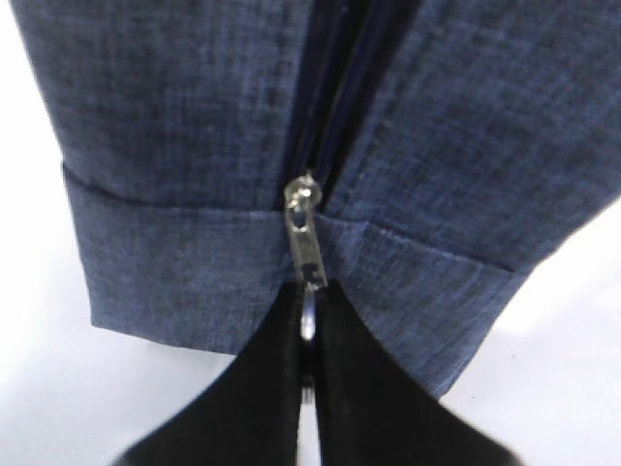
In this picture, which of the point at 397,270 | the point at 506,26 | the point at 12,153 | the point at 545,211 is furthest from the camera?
the point at 12,153

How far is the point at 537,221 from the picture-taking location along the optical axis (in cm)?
9.1

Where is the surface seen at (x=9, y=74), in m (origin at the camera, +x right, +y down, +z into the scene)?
(-0.156, -0.073, 0.247)

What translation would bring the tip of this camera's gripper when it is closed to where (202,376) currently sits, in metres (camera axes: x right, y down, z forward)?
(-0.037, 0.030, 0.042)

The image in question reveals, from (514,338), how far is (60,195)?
0.623 ft

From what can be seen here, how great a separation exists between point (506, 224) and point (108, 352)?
0.463ft

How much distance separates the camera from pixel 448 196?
88mm

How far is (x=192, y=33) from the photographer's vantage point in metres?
0.068

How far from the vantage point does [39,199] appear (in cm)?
20.4

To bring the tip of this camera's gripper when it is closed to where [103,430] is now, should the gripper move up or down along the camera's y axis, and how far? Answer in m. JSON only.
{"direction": "down", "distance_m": 0.044}

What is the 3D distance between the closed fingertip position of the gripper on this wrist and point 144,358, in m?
0.078

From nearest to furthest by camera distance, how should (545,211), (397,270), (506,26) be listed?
(506,26) → (545,211) → (397,270)

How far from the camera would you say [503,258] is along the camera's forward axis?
0.102 metres

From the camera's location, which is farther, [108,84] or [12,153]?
[12,153]

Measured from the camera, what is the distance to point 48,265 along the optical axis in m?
0.187

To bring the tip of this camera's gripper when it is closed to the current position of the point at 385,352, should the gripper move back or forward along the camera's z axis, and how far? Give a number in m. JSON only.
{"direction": "back", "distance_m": 0.036}

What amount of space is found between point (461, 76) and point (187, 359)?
13.7cm

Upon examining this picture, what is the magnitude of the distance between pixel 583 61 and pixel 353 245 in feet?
0.181

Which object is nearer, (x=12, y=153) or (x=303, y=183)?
(x=303, y=183)

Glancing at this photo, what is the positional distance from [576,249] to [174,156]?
164 millimetres

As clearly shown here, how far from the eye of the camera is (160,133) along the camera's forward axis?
0.081 metres

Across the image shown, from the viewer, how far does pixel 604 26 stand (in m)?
0.060

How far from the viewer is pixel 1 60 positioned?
0.252 meters

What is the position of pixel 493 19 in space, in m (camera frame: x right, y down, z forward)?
(0.023, -0.025, 0.060)

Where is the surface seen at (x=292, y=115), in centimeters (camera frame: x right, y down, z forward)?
(-0.3, -1.7, 8.0)

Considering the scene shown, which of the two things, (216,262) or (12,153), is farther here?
(12,153)
